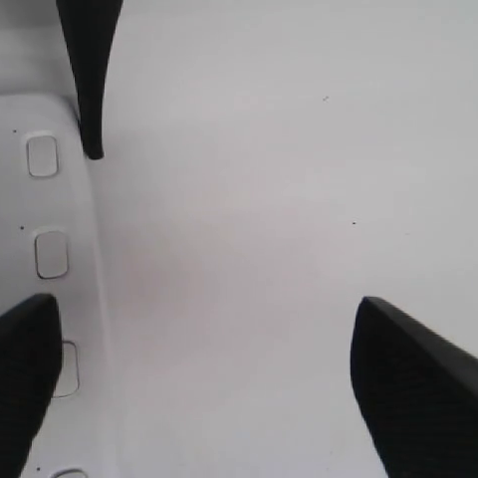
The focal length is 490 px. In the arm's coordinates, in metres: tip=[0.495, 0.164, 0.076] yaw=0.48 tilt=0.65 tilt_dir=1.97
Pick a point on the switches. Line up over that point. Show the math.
Switches: pixel (51, 253)
Spot straight below the gripper: (185, 358)
Error right in the picture ≈ -0.053 m
Error up in the picture ≈ 0.038 m
Picture right, in the arm's axes = (cos(yaw), sin(yaw)) = (cos(0.48), sin(0.48)) = (0.887, 0.462)
Picture up, in the arm's axes = (-sin(yaw), cos(yaw)) = (-0.462, 0.887)
Move = error right × picture right + error up × picture up = -0.053 × (0.887, 0.462) + 0.038 × (-0.462, 0.887) = (-0.065, 0.009) m
New position = tip + move = (0.495, 0.164) + (-0.065, 0.009) = (0.430, 0.173) m
Length of the move = √((-0.065)² + 0.009²) = 0.066 m
Lined up before moving (within 0.02 m)? 0.066 ≥ 0.02, so no
